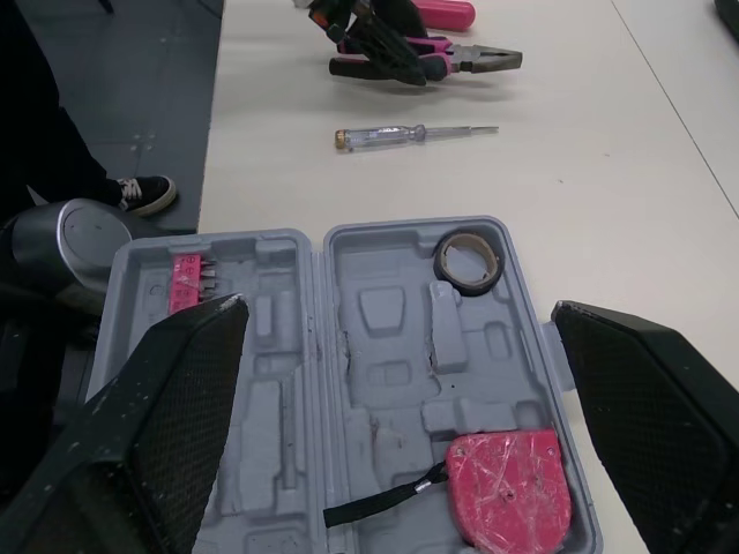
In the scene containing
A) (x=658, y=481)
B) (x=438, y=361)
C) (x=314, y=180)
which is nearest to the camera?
(x=658, y=481)

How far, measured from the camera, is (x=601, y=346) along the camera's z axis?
0.082m

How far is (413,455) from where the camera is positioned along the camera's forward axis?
0.229 meters

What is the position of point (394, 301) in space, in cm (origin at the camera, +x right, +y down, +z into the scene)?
(1.6, 1.2, 27.1)

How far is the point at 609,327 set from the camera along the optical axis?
3.09 inches

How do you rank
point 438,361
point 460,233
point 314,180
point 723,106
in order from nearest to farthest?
point 438,361
point 460,233
point 314,180
point 723,106

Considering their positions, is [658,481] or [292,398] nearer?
[658,481]

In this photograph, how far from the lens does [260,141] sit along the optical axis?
13.47 inches

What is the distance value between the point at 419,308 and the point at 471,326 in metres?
0.032

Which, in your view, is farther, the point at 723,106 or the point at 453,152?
the point at 723,106

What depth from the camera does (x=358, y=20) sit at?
30.8 centimetres

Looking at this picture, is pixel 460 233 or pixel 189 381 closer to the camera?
pixel 189 381

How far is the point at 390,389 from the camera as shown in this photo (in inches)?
9.70

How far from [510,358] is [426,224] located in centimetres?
9.6

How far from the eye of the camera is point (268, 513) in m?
0.210

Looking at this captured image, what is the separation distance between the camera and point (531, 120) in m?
0.367

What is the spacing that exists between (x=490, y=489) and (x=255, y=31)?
41.8 cm

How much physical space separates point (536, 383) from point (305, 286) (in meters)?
0.141

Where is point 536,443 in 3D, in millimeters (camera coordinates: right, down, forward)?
(83, 80, 220)

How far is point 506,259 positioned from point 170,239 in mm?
209

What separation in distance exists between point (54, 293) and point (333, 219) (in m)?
0.221

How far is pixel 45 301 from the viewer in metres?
0.339

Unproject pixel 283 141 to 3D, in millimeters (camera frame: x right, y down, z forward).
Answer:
(-64, -108, 343)
